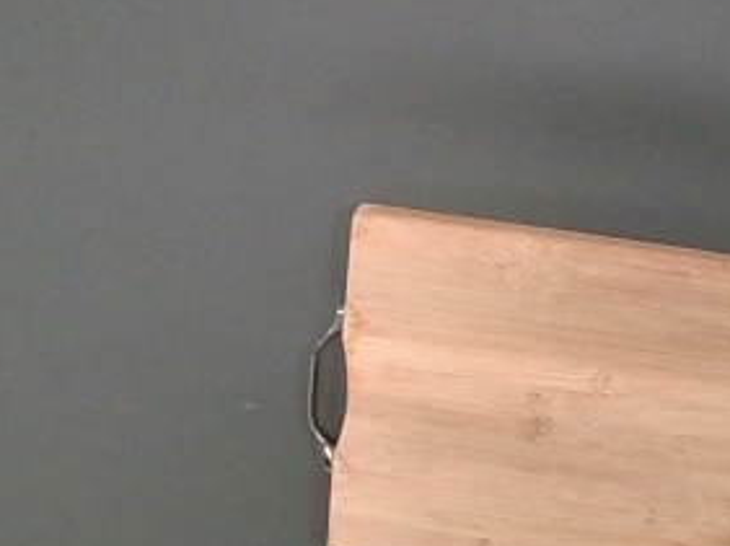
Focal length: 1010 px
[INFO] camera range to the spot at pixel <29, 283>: 24.5 inches
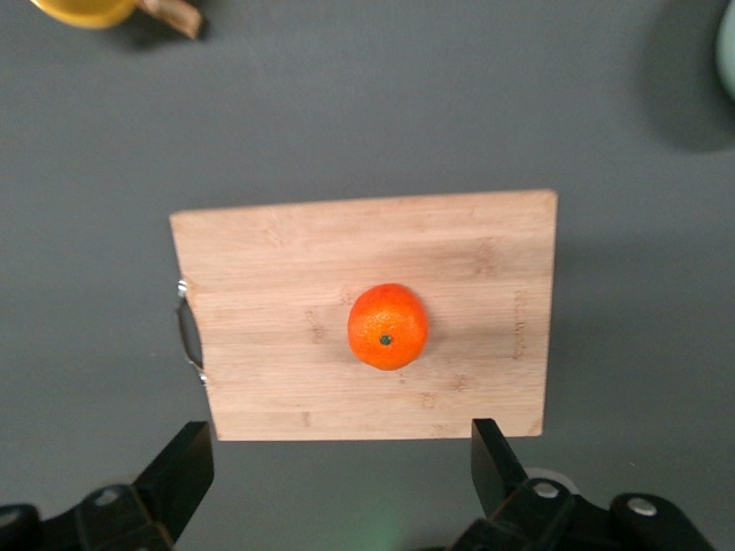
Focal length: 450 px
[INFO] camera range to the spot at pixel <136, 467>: 19.7 inches
